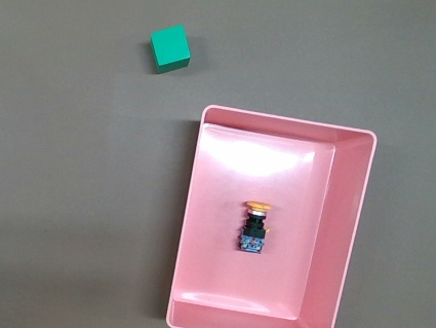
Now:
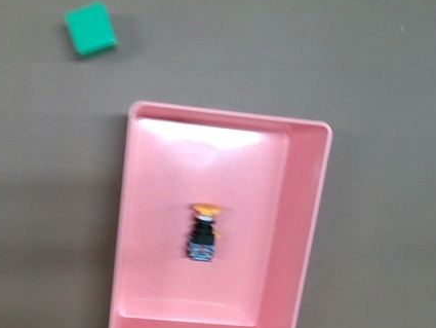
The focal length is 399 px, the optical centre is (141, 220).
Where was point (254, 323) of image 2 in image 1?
[297, 316]
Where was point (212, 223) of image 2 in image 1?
[263, 218]
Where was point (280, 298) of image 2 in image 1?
[324, 290]
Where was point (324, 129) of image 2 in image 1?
[370, 136]
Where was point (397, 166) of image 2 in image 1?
out of view
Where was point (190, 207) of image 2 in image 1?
[244, 204]
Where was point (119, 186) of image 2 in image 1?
[182, 182]
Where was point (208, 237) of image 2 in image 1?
[259, 230]
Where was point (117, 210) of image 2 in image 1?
[179, 203]
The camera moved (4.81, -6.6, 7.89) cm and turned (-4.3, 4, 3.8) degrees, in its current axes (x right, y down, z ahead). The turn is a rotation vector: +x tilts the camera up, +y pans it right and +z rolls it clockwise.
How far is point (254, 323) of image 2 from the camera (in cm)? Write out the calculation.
Same point in image 1: (297, 316)
Lens distortion: small
Corrected for the turn = (297, 316) rotated by (4.3, -4, -3.8) degrees = (269, 274)
Shift in y = 274 - 323 = -49 px
Pixels from centre = 274 - 220 = 54 px
Depth = (focal length * move down - pixels from centre * move ahead) / shift = (399 * (-6.6) - 54 * 7.89) / (-49) = (-2633.4 - 426.06) / (-49) = -3059.46 / (-49) = 62.4 cm
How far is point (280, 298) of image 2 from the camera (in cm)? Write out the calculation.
Same point in image 1: (324, 290)
Lens distortion: small
Corrected for the turn = (324, 290) rotated by (4.3, -4, -3.8) degrees = (293, 247)
Shift in y = 247 - 298 = -51 px
Pixels from centre = 247 - 220 = 27 px
Depth = (focal length * move down - pixels from centre * move ahead) / shift = (399 * (-6.6) - 27 * 7.89) / (-51) = (-2633.4 - 213.03) / (-51) = -2846.43 / (-51) = 55.8 cm
